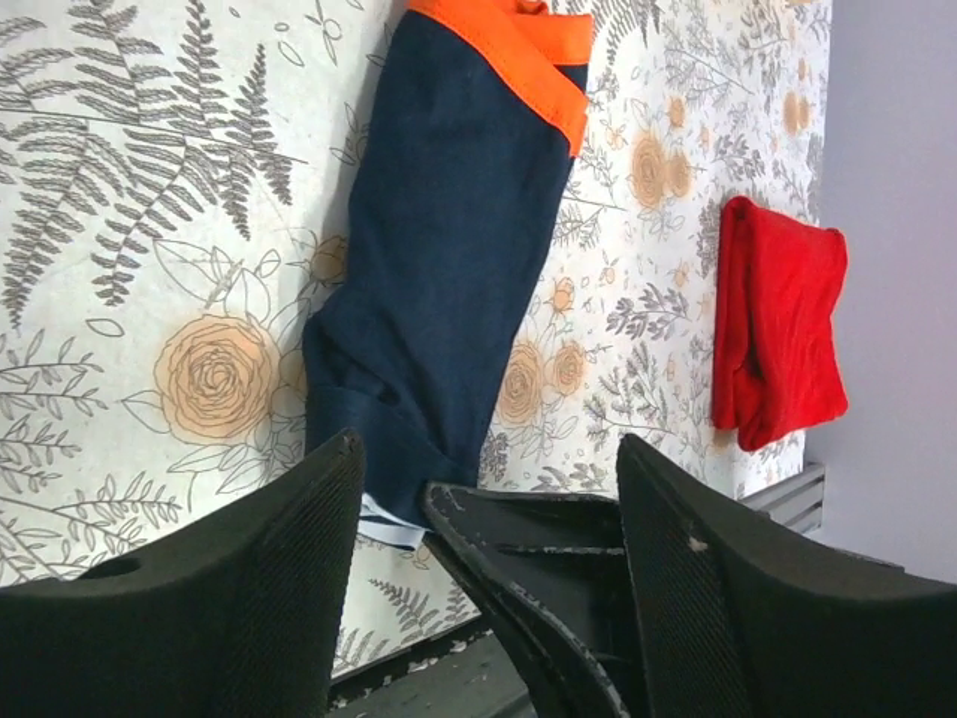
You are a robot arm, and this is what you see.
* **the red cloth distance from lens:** 18.7 inches
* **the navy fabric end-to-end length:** 6.4 inches
